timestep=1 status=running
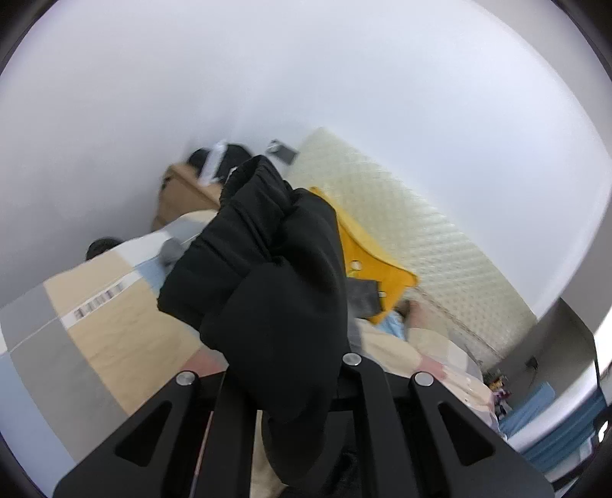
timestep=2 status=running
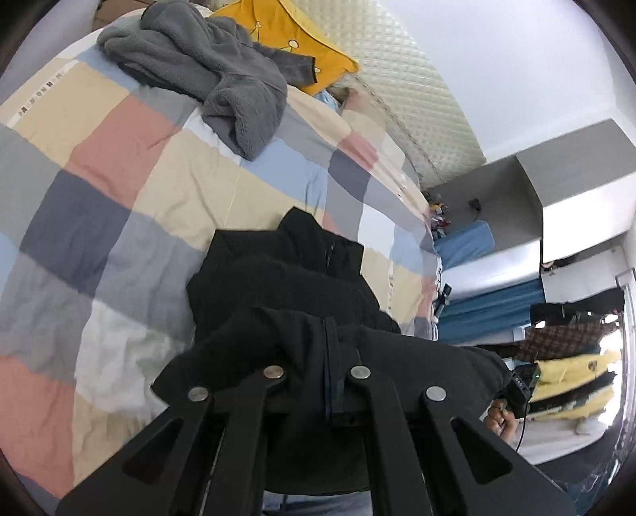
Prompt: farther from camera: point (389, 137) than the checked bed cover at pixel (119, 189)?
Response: Yes

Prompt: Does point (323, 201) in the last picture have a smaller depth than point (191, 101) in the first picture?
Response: Yes

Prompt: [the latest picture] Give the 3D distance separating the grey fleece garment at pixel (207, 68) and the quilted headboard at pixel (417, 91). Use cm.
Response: 99.6

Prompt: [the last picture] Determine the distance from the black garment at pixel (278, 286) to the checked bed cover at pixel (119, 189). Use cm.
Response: 30.9

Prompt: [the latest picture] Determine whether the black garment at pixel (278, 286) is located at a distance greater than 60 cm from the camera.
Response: No

